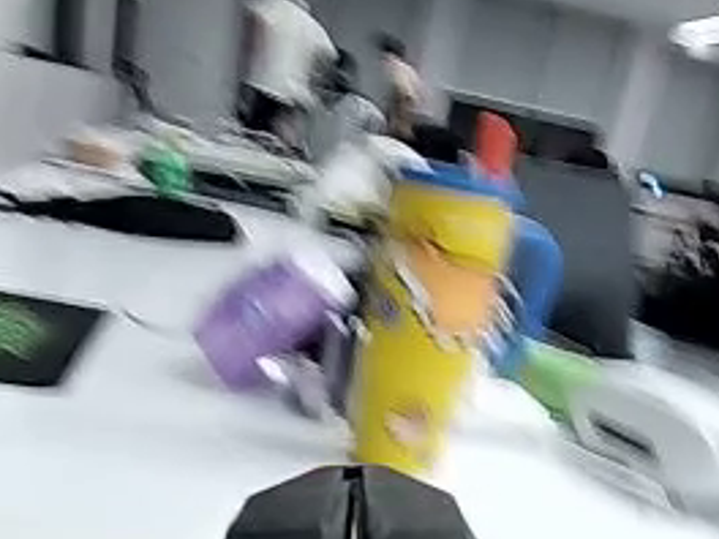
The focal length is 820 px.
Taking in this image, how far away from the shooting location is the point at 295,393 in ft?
2.222

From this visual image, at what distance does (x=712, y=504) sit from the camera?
1.965ft

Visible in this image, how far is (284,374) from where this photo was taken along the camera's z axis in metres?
0.699

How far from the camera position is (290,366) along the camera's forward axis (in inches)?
27.11

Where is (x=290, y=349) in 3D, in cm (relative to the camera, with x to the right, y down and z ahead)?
(-5.7, 6.6, 66.9)

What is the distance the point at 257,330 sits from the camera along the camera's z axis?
2.172 ft

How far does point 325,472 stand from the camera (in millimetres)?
91

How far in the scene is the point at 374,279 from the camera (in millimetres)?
566

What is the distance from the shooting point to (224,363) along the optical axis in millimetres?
673

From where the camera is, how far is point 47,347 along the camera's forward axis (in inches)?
26.64
